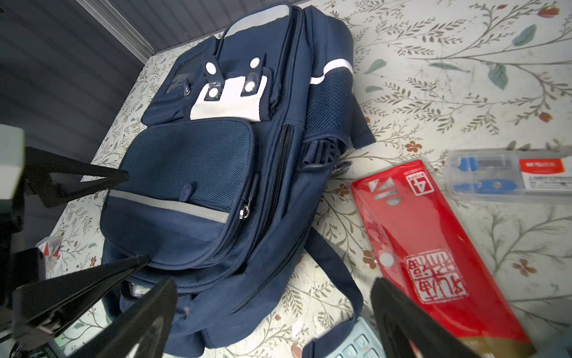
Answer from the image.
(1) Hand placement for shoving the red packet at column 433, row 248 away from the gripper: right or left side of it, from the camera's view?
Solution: left
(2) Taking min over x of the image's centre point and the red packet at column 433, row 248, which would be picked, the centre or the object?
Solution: the centre
